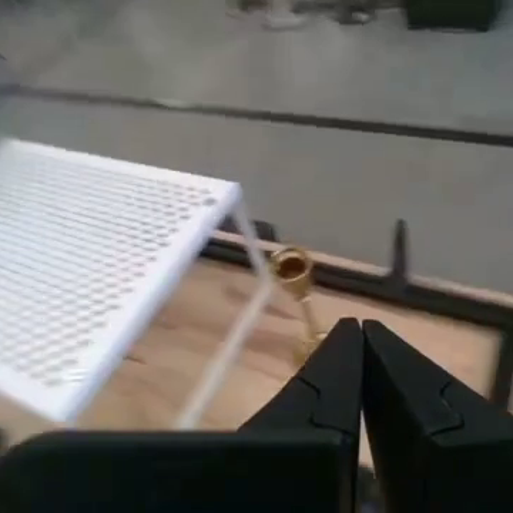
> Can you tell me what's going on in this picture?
A black gripper is poised over a tabletop that holds a white slatted rack and a gold-coloured stand with a cup-like top, with a grey floor beyond.
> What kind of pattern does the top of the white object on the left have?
It has rows of repeated openings, like a grid.
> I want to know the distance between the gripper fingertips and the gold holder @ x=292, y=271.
24.1 centimeters
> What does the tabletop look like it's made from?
It looks like light-coloured wood.
